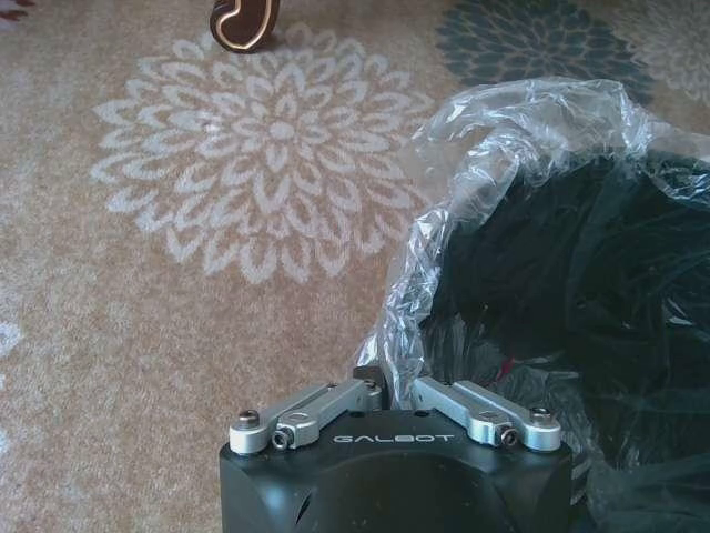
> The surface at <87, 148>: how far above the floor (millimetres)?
0 millimetres
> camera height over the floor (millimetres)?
438 millimetres
